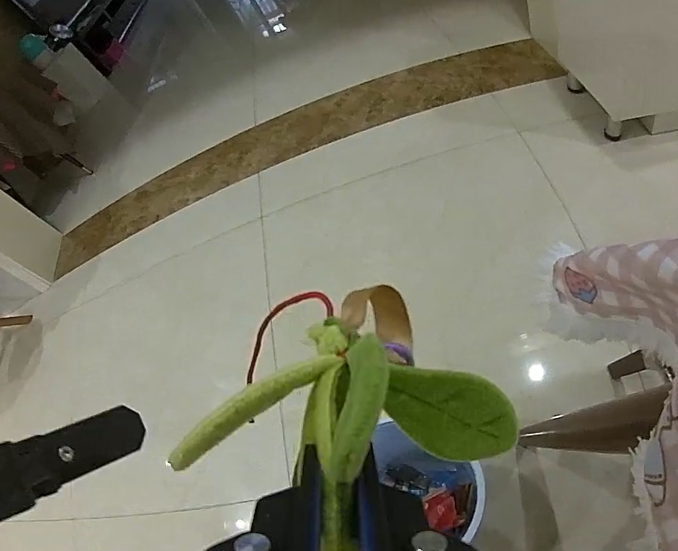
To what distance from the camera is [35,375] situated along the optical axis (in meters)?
1.403

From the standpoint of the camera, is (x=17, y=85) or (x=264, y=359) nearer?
(x=264, y=359)

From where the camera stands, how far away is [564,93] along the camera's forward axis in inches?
45.78

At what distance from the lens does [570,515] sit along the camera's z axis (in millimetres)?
662

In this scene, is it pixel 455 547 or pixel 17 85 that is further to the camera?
pixel 17 85

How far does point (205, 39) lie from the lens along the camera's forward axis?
7.465 feet

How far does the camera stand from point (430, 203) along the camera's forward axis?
1.116 meters

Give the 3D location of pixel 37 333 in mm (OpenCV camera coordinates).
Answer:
(-1248, 190, 1520)

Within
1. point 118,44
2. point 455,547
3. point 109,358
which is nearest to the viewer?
point 455,547

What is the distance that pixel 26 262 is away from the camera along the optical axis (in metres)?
1.515

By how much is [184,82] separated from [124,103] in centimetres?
51.1

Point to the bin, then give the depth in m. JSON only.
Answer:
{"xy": [443, 490], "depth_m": 0.692}

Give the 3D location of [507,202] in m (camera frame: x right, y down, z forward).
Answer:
(0.417, -0.192, 1.042)

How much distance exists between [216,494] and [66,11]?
3688 millimetres

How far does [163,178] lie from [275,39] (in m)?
0.899

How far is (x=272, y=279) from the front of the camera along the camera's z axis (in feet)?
3.851

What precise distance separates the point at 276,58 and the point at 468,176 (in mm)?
1156

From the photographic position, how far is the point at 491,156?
1.131m

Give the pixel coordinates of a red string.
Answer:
(270,317)

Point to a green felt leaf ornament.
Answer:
[350,397]
